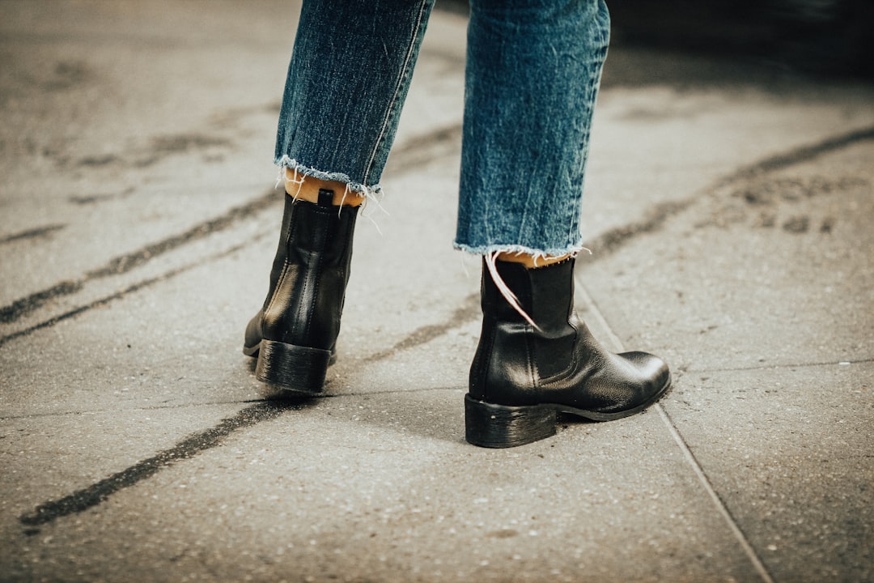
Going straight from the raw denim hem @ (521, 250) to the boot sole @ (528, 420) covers 0.18 m.
